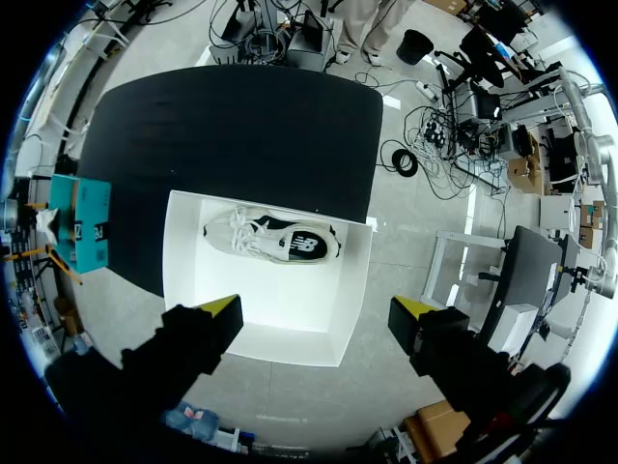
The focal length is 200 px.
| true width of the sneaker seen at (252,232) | 8.6 centimetres. |
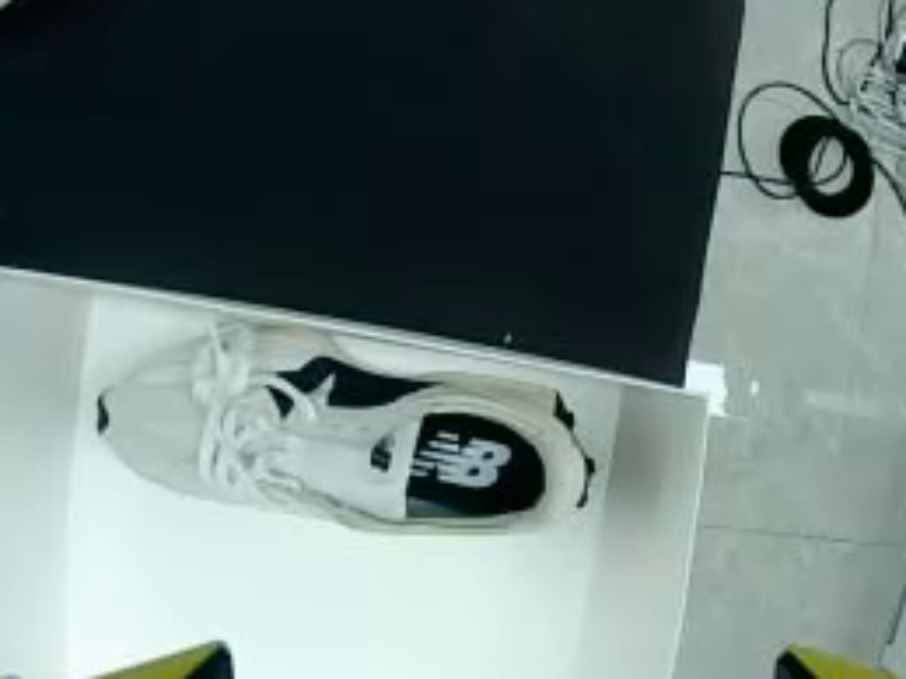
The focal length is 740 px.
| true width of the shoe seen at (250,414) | 8.4 centimetres. |
